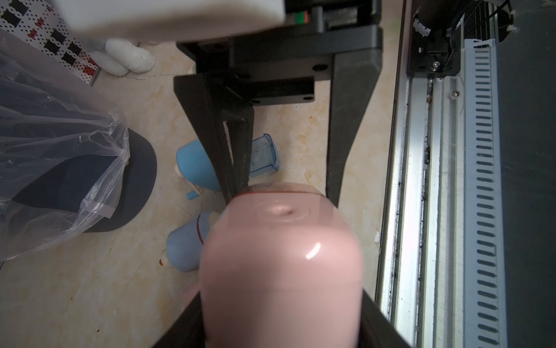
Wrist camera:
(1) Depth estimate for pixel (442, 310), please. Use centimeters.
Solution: Maybe 23.5 centimeters.
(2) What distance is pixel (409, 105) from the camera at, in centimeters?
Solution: Around 31.8 centimeters.
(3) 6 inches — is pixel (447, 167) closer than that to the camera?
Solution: No.
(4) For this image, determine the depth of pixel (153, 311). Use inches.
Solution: 12.3 inches, roughly.
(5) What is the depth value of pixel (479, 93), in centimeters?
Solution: 29.4 centimeters or so.
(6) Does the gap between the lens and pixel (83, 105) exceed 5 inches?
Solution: Yes.
